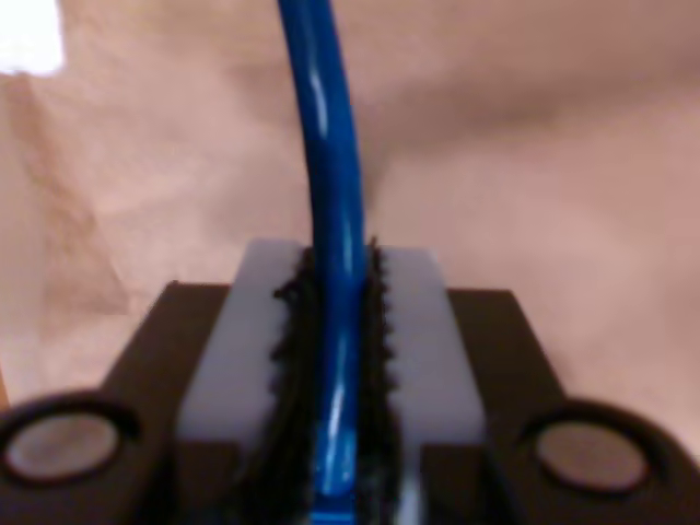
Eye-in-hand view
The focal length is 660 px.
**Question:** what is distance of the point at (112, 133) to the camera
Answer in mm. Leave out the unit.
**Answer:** 284

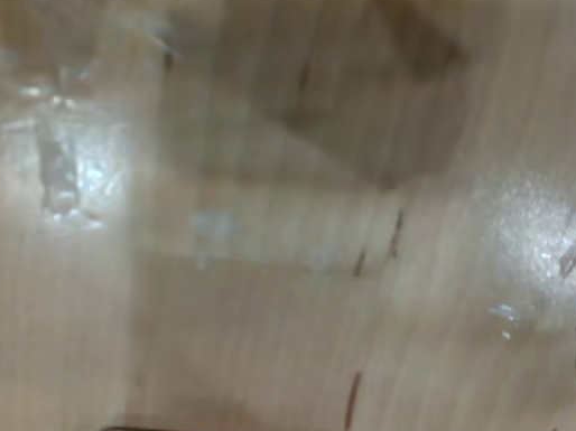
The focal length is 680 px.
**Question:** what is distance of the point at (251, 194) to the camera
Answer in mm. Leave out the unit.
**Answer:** 97

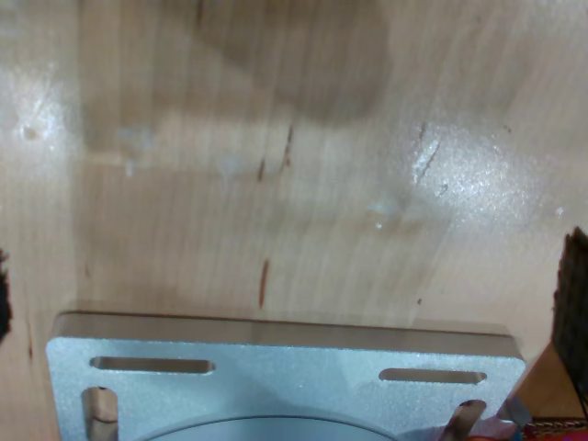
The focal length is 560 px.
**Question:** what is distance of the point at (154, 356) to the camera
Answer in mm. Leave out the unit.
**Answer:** 122

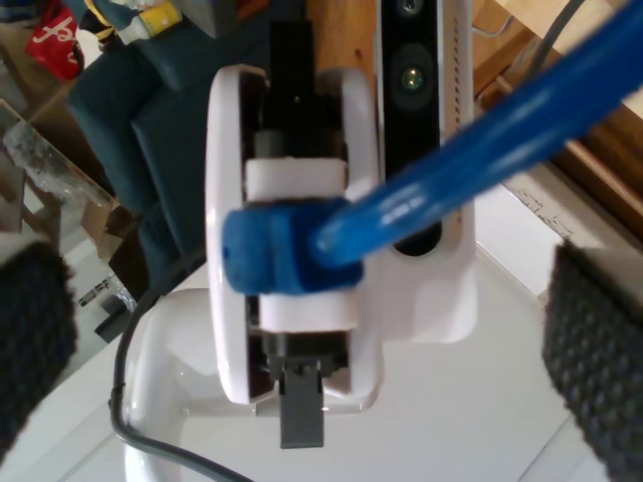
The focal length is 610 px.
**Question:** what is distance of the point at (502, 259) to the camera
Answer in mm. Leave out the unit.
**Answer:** 1652

